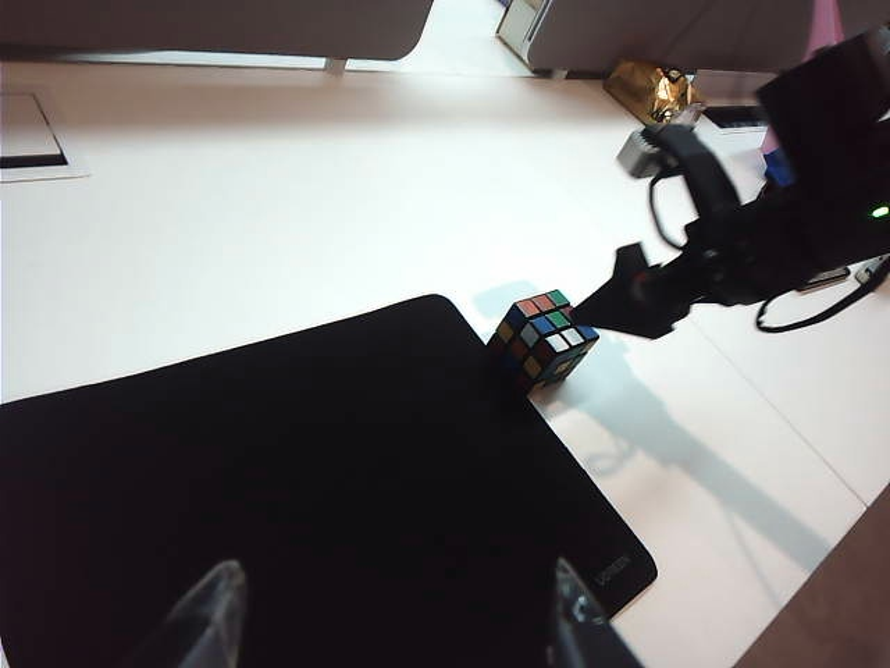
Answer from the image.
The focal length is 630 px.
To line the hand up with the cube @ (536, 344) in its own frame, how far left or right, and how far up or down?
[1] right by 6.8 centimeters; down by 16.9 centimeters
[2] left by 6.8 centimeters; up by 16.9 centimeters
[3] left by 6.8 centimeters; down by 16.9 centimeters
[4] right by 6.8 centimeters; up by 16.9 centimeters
1
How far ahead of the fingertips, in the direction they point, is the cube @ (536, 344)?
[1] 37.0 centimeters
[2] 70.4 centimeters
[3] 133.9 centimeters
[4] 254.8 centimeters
1
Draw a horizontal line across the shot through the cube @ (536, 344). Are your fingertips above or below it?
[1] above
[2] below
2
